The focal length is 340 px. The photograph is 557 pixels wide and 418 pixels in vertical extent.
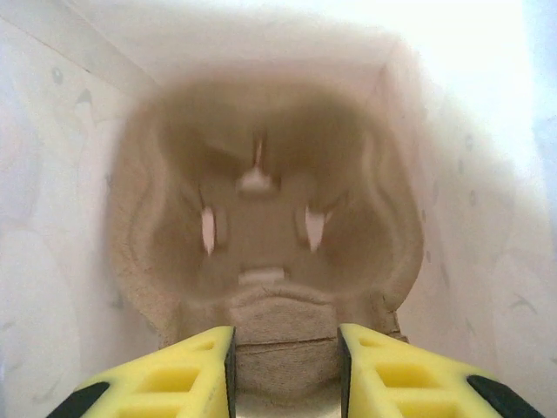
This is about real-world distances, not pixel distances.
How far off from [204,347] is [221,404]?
0.047ft

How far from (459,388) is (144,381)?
59mm

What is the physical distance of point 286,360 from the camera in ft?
0.28

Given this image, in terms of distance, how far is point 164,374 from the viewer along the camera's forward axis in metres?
0.07

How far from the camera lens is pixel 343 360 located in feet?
0.26

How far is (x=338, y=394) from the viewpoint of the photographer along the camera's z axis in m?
0.09

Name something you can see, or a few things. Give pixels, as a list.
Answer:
- brown pulp cup carrier (262, 219)

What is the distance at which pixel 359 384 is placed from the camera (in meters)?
0.07

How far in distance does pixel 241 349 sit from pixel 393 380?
1.49 inches

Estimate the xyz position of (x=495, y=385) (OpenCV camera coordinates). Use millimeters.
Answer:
(39, 32, 60)

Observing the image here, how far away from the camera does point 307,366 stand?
0.284 feet

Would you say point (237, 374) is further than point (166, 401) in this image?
Yes

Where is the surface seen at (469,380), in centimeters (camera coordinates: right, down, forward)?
(3.5, 3.1, 6.2)

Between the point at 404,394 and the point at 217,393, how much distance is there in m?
0.04

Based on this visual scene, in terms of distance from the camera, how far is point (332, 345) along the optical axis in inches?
3.50

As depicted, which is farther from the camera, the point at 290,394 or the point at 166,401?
the point at 290,394

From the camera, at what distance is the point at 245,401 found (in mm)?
86
